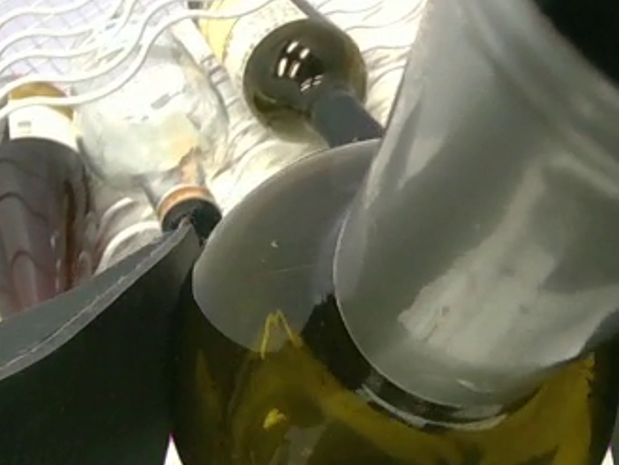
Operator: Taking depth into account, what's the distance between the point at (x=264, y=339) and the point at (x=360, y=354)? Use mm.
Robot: 14 millimetres
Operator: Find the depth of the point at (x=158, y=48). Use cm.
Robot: The depth is 48.1 centimetres.
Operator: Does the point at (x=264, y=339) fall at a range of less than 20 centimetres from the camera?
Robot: Yes.
